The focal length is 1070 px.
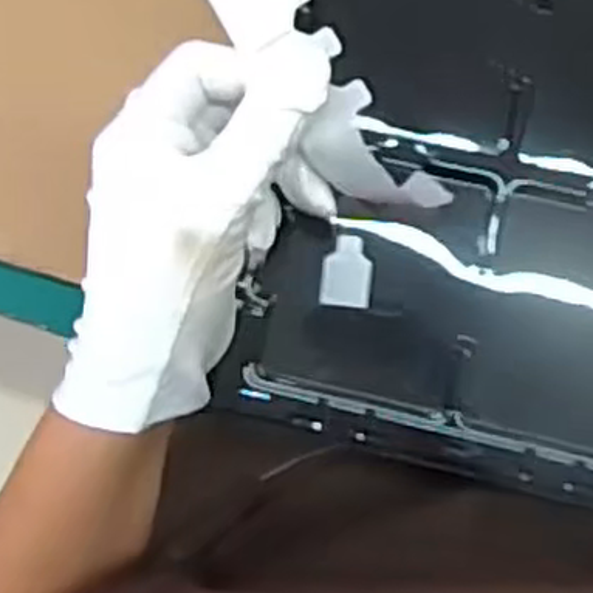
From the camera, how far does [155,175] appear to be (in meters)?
0.36

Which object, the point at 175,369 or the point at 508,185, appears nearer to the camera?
the point at 175,369

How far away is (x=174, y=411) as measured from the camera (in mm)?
383

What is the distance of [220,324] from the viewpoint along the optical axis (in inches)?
15.25

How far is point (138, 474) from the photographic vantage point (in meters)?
0.40

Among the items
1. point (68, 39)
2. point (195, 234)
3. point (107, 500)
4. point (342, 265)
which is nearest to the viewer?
point (195, 234)

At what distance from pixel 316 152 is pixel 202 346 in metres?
0.08

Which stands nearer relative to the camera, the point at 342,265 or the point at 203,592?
the point at 203,592

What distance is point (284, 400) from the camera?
1.437 feet

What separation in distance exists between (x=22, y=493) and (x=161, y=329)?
0.317 feet

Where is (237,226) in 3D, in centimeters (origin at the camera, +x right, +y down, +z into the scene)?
(-2.0, -2.3, 35.8)

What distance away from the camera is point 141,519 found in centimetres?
41.4

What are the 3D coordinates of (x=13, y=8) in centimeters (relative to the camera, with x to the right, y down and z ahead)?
(-14.7, -15.0, 54.9)

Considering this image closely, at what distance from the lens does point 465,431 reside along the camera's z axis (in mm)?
430

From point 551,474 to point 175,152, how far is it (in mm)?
195

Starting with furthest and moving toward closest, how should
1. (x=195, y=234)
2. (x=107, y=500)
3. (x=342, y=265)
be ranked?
(x=342, y=265), (x=107, y=500), (x=195, y=234)

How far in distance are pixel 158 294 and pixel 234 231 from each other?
3.3cm

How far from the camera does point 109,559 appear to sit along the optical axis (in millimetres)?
412

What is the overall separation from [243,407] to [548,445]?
12.1 cm

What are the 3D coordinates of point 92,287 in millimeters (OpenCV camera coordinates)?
(-73, -3, 379)

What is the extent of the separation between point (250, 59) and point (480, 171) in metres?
0.12

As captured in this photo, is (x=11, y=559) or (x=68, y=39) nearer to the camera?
(x=11, y=559)

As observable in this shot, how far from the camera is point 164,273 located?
35.4 cm
